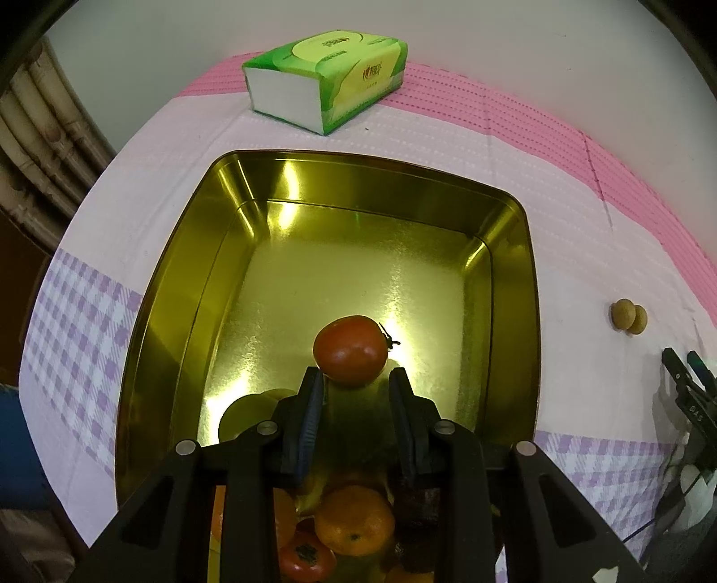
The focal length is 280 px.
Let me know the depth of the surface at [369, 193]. 6.0 inches.
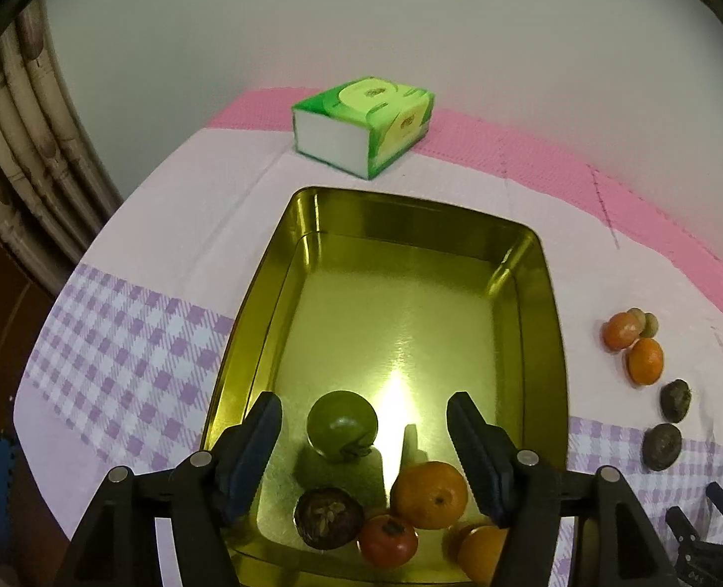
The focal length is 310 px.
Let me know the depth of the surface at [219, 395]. 5.1 inches.
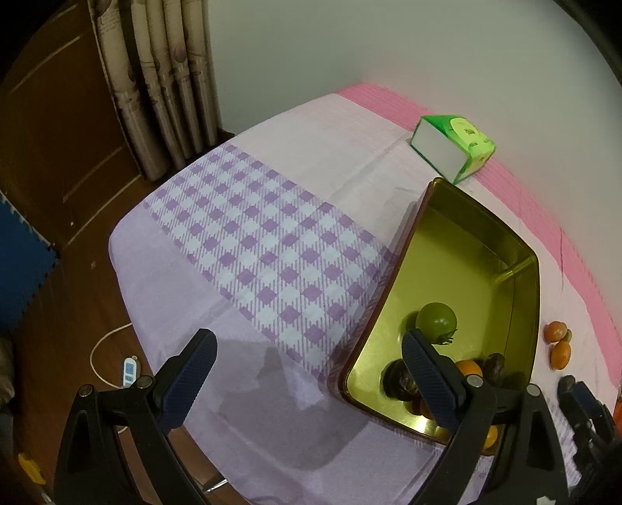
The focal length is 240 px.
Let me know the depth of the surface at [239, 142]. 11.2 inches.
